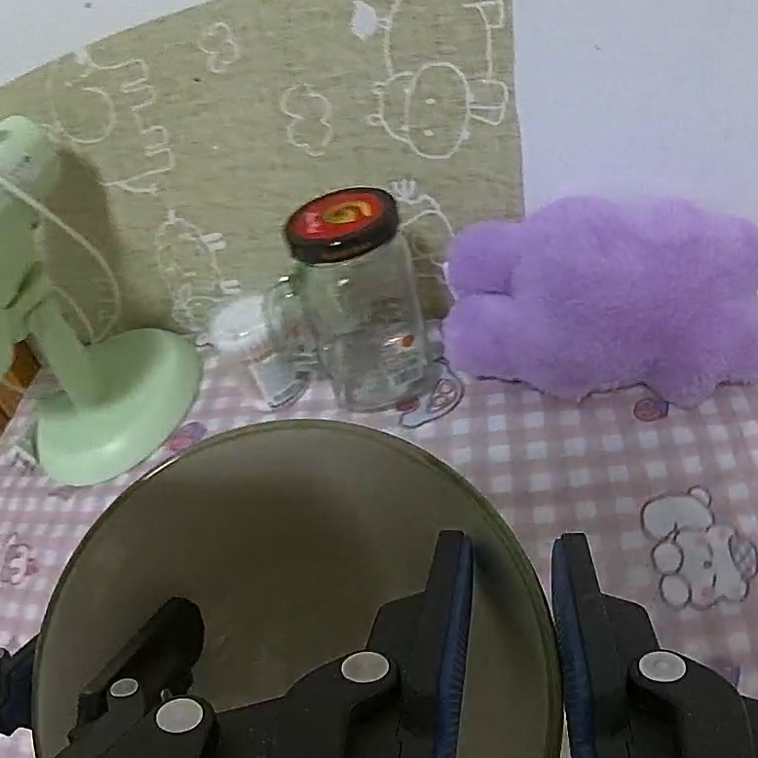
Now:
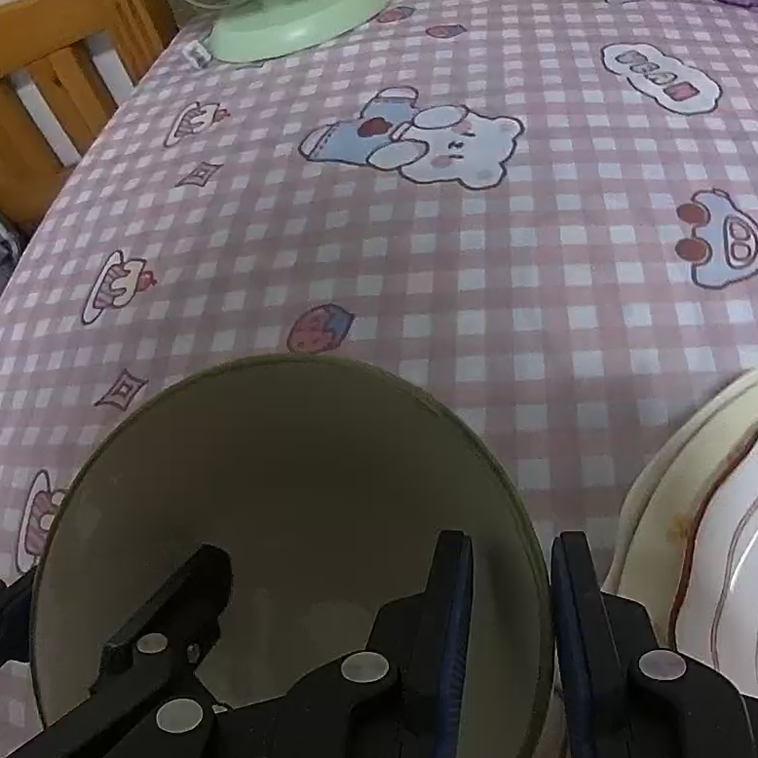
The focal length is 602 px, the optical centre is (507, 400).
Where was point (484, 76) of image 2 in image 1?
hidden
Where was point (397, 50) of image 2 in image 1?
hidden
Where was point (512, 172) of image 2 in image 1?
hidden
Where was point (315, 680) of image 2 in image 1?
on the gripper
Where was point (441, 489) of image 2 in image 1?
moved
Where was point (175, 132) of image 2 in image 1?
[0, 572]
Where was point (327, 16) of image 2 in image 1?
[118, 444]
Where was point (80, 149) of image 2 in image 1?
out of view
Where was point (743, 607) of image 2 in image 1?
out of view
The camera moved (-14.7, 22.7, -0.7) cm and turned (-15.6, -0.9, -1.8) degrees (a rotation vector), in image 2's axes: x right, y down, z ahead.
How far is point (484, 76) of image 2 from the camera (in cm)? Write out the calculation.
Same point in image 1: hidden, so can't triangulate
Estimated depth ≈ 35.8 cm
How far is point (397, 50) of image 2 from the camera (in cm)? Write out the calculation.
Same point in image 1: hidden, so can't triangulate
Estimated depth ≈ 38.2 cm
